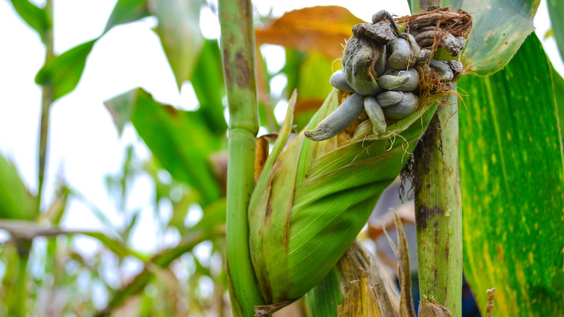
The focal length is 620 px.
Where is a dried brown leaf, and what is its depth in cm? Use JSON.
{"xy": [311, 29], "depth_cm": 60.2}
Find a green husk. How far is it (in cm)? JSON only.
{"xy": [321, 199], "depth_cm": 33.2}
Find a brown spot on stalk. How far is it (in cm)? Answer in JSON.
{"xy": [243, 71], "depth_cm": 37.1}
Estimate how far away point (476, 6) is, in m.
0.35
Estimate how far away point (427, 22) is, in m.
0.30
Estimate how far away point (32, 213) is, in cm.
68.9
